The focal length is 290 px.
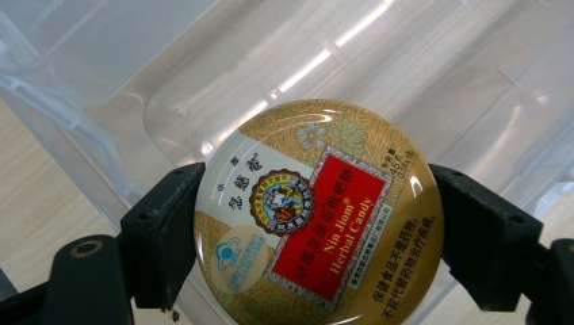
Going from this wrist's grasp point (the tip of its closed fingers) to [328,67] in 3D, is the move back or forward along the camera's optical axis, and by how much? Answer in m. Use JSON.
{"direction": "forward", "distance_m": 0.098}

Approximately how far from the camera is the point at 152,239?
6.5 cm

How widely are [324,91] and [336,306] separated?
160mm

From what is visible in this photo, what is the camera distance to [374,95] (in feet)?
0.684

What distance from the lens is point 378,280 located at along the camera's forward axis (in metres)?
0.078

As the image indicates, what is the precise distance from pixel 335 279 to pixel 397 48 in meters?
0.188

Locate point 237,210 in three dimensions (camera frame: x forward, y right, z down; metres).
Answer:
(0.079, -0.013, 0.013)

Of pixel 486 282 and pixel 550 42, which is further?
pixel 550 42

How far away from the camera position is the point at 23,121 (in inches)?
8.34

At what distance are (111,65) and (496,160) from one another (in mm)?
283

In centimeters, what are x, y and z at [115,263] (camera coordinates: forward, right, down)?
(5.8, -3.4, 2.0)

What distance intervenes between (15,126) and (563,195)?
388mm

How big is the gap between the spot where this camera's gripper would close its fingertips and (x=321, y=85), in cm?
11.6

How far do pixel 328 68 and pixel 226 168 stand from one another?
0.509ft

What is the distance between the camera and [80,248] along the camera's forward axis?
0.209 feet

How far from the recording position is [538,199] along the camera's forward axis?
199 millimetres

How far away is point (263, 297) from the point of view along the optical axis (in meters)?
0.078

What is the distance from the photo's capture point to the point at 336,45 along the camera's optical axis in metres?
0.213

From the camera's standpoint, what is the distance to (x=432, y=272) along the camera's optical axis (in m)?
0.079

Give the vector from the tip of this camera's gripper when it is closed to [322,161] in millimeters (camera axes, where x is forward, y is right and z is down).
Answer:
(-35, 0, -8)

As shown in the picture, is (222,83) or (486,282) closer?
(486,282)

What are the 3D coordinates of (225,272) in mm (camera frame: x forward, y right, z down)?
(79, -17, 30)

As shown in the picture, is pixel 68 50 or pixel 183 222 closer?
pixel 183 222

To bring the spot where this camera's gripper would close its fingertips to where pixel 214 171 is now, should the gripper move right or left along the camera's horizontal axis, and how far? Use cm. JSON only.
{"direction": "left", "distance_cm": 3.0}
